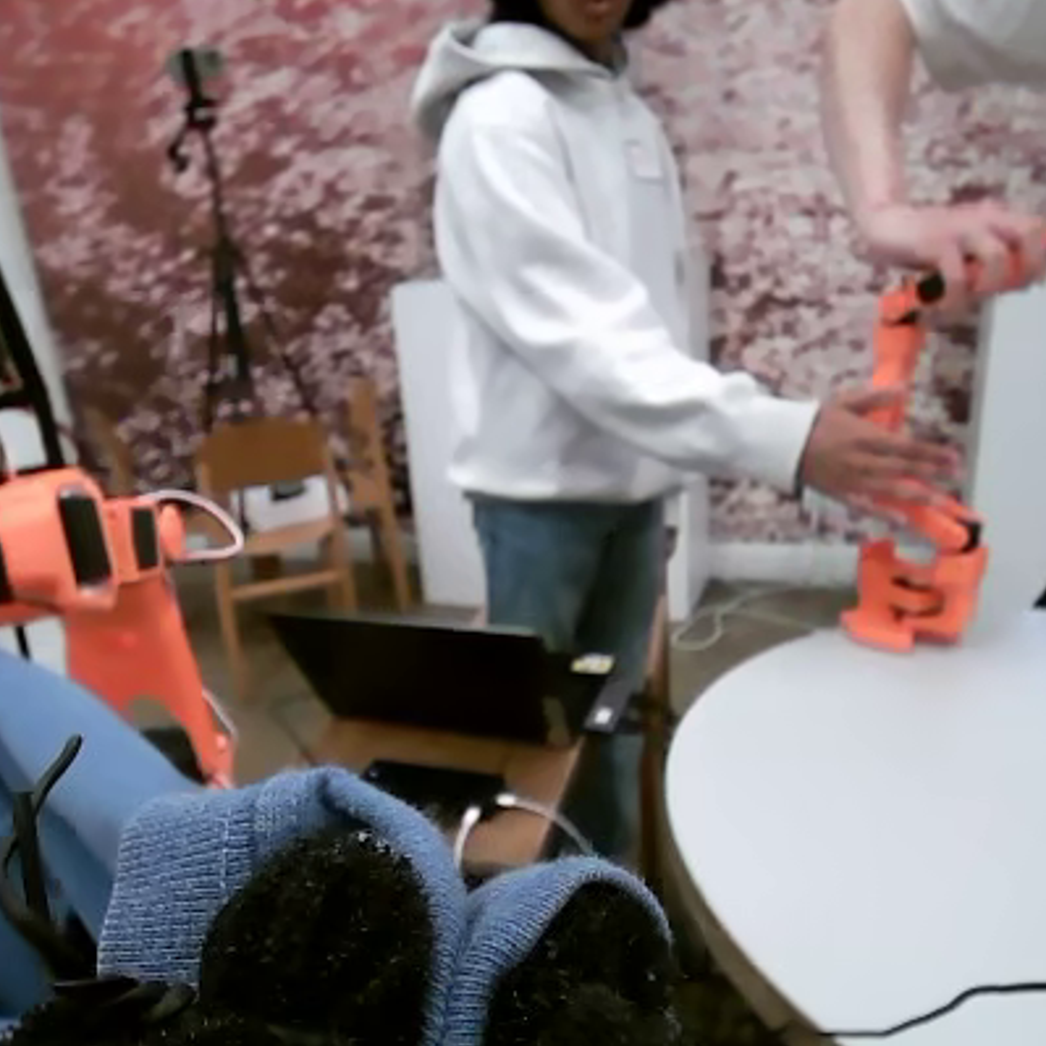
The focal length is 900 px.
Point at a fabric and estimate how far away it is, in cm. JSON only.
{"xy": [585, 402], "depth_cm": 81.7}
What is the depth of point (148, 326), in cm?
222.4
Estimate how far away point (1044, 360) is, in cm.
162.0
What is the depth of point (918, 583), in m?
0.776
